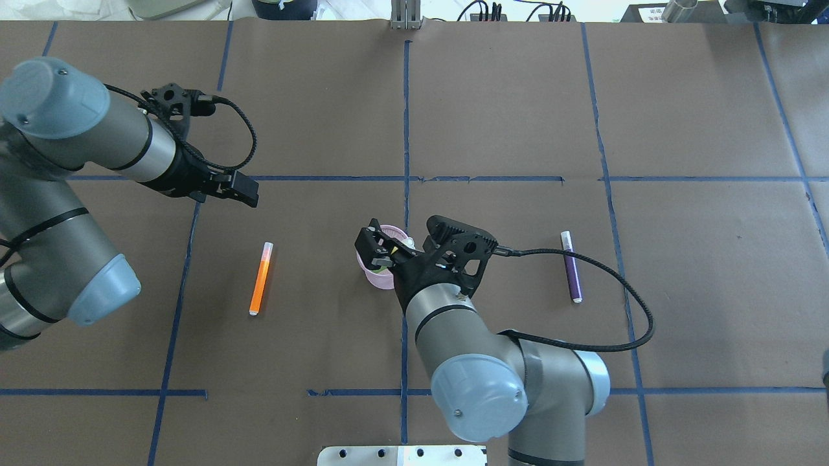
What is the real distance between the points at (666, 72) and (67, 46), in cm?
132.4
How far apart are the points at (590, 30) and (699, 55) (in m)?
0.247
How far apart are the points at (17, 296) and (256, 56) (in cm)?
71.3
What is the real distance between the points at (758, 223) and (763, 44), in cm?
46.1
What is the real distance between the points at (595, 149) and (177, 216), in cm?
83.7
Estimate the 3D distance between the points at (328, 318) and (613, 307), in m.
0.510
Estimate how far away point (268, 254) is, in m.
0.834
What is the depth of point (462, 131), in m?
0.937
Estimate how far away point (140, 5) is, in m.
1.121
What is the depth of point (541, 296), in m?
0.818
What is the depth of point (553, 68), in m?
0.994
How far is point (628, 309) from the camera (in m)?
0.812
